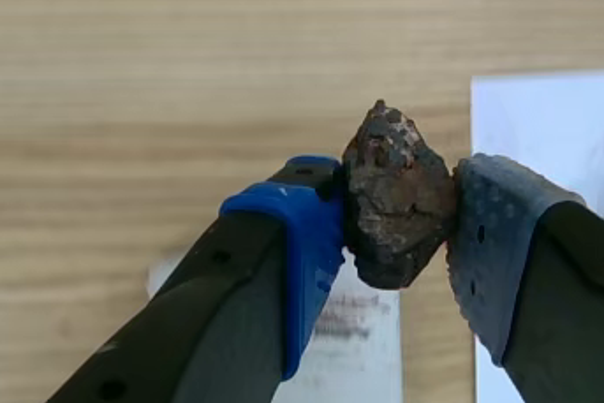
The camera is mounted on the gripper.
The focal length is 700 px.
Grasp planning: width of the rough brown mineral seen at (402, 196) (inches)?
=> 0.9 inches
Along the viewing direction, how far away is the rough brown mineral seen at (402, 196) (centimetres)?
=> 13.8 centimetres
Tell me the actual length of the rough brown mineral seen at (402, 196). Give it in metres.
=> 0.037 metres
